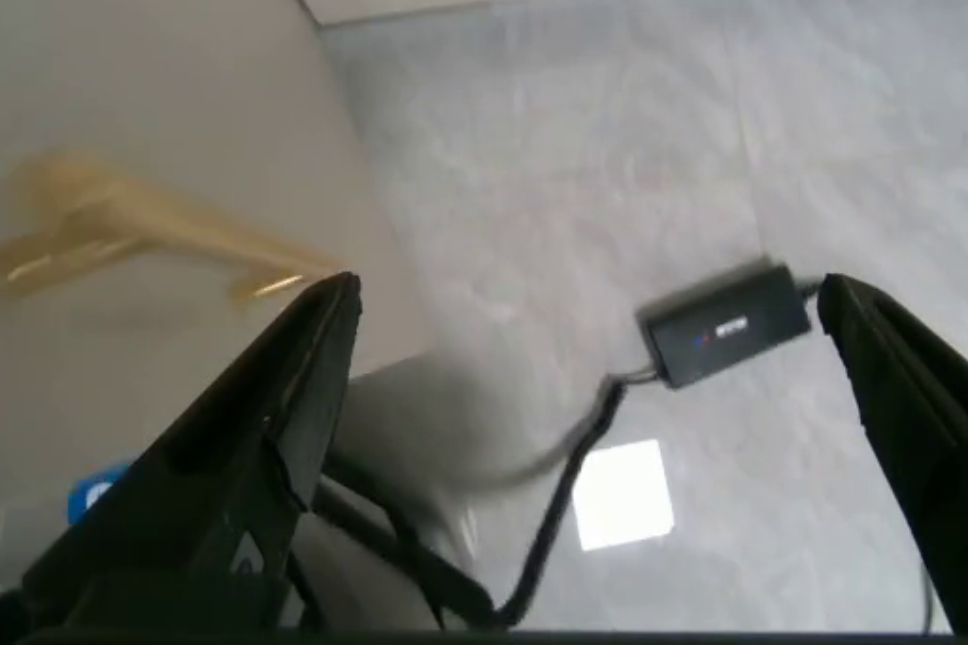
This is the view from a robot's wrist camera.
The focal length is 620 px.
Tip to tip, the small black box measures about 204 millimeters.
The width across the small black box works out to 100 millimeters.
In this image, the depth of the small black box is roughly 774 millimeters.
